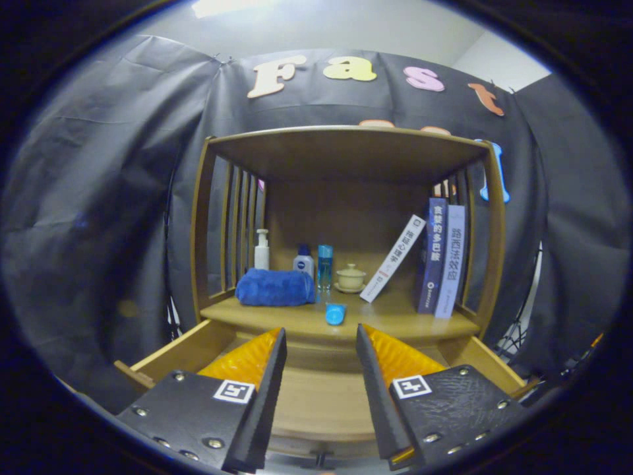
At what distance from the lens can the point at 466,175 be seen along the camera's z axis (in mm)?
380

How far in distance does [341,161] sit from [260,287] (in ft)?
1.24

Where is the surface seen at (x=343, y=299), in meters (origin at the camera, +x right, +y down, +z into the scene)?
(0.065, 0.170, 0.493)

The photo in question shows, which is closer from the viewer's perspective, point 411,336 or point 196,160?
point 411,336

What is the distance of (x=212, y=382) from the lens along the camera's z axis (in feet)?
0.20

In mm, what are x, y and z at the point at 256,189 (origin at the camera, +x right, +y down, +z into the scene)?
(-176, -163, 607)

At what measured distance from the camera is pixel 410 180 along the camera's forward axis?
57.6 cm

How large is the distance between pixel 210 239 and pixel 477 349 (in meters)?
0.84

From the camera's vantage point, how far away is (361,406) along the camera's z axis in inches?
9.35

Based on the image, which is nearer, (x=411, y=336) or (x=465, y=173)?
(x=411, y=336)

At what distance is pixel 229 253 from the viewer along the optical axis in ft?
1.66

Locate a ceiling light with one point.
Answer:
[221,6]

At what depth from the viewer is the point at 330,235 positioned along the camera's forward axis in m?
0.66

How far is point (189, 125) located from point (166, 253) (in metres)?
0.62

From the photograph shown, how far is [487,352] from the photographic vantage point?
0.703 feet

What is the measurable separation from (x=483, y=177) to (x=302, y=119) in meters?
0.76

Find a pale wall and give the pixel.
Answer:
(356, 26)

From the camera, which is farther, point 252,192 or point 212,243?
point 212,243

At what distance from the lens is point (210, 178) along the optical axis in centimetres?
39.2
